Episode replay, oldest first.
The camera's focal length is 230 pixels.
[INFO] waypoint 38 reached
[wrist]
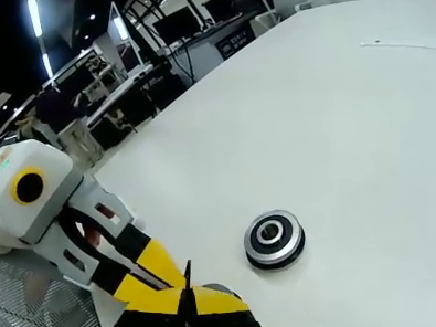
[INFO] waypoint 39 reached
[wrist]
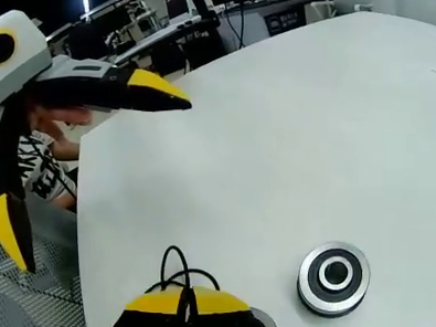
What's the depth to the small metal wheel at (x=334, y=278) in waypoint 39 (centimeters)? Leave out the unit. 10.1
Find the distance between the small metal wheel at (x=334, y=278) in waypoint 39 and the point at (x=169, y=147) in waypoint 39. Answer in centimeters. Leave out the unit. 24.1
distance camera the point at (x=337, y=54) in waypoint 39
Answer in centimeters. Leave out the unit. 37.4
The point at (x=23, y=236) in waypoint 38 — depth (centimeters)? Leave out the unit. 12.3
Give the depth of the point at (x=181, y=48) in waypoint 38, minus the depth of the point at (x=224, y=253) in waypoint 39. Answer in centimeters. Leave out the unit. 211.2
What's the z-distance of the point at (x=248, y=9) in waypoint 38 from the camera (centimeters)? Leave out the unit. 211.9
